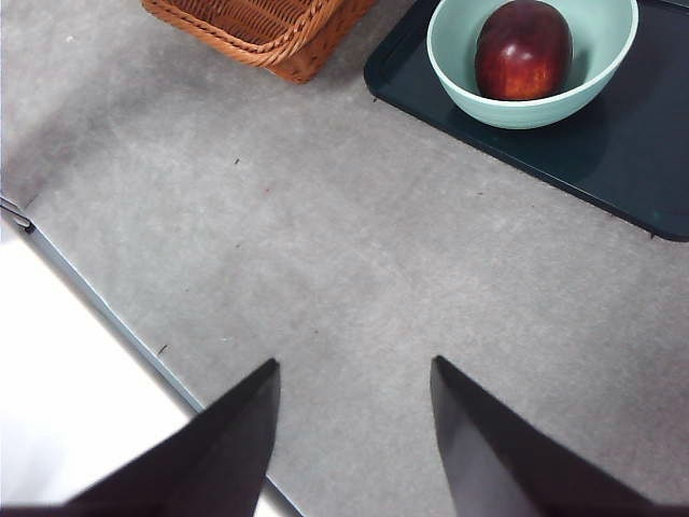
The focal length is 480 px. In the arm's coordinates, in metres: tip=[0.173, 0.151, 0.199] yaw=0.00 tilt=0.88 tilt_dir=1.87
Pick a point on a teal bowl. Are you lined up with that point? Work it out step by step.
Teal bowl: pixel (604, 26)
Going straight down, the gripper lands at: (453, 442)
Error right in the picture ~ 0.117 m
Error up in the picture ~ 0.235 m
Picture right, in the arm's axes = (cos(yaw), sin(yaw)) = (cos(0.00), sin(0.00)) = (1.000, 0.000)
Picture up, in the arm's axes = (-sin(yaw), cos(yaw)) = (0.000, 1.000)
Move = error right * picture right + error up * picture up = 0.117 * (1.000, 0.000) + 0.235 * (0.000, 1.000) = (0.117, 0.235) m
Target = tip + move = (0.173, 0.151) + (0.117, 0.235) = (0.290, 0.386) m
Distance to move = sqrt(0.117**2 + 0.235**2) = 0.263 m
Lined up (within 0.02 m)? 0.263 >= 0.02, so no
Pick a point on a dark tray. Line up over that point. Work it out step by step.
Dark tray: pixel (618, 155)
Going straight down, the gripper lands at: (453, 442)
Error right in the picture ~ 0.116 m
Error up in the picture ~ 0.166 m
Picture right, in the arm's axes = (cos(yaw), sin(yaw)) = (cos(0.00), sin(0.00)) = (1.000, 0.000)
Picture up, in the arm's axes = (-sin(yaw), cos(yaw)) = (0.000, 1.000)
Move = error right * picture right + error up * picture up = 0.116 * (1.000, 0.000) + 0.166 * (0.000, 1.000) = (0.116, 0.166) m
Target = tip + move = (0.173, 0.151) + (0.116, 0.166) = (0.289, 0.317) m
Distance to move = sqrt(0.116**2 + 0.166**2) = 0.203 m
Lined up before the move (within 0.02 m)? 0.203 >= 0.02, so no
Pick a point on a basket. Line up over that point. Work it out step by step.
Basket: pixel (285, 37)
Going straight down, the gripper lands at: (453, 442)
Error right in the picture ~ -0.086 m
Error up in the picture ~ 0.264 m
Picture right, in the arm's axes = (cos(yaw), sin(yaw)) = (cos(0.00), sin(0.00)) = (1.000, 0.000)
Picture up, in the arm's axes = (-sin(yaw), cos(yaw)) = (0.000, 1.000)
Move = error right * picture right + error up * picture up = -0.086 * (1.000, 0.000) + 0.264 * (0.000, 1.000) = (-0.086, 0.264) m
Target = tip + move = (0.173, 0.151) + (-0.086, 0.264) = (0.087, 0.415) m
Distance to move = sqrt((-0.086)**2 + 0.264**2) = 0.278 m
Lined up before the move (within 0.02 m)? 0.278 >= 0.02, so no
